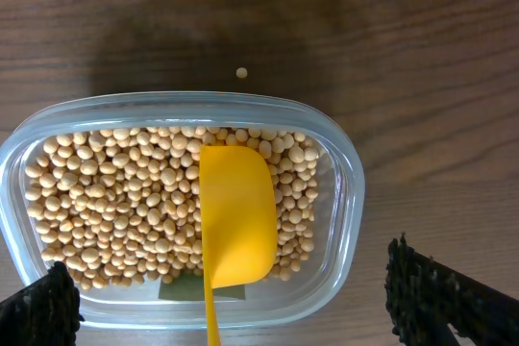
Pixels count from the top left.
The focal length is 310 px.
Prompt: What's the left-right and up-down distance between where the gripper is pointing and the scoop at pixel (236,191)? Answer in a sentence.
Response: Move the gripper 0.7cm to the right and 0.9cm up.

Prompt: How far does the hand have to reach forward to get level with the scoop? Tell me briefly.
Response: Looks like 4.3cm.

